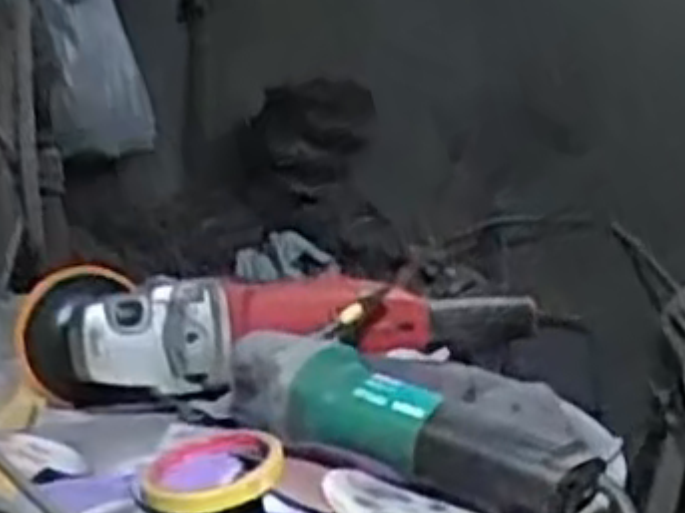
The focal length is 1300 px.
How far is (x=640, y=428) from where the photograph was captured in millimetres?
1922

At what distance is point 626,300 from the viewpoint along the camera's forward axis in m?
1.970

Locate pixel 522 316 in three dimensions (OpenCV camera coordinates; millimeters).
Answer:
(153, 52, 1095)

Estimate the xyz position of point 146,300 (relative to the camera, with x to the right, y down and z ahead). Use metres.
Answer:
(-0.143, 0.033, 0.957)

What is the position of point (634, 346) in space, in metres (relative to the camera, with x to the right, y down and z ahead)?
(0.442, 0.137, 1.945)

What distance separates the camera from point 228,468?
2.622 ft

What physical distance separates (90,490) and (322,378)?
0.538 ft

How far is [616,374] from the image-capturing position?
1942 millimetres

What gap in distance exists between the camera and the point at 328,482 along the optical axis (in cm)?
79.5

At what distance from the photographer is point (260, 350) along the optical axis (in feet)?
2.832

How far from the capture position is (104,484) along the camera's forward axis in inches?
32.43

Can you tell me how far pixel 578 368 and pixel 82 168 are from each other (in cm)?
79.3

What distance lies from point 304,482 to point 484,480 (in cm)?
11.8

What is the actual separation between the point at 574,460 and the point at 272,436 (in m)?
0.187

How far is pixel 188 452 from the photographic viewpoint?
2.699 ft

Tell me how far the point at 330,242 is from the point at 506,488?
1.202 metres

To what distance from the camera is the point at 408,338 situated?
103.7 centimetres
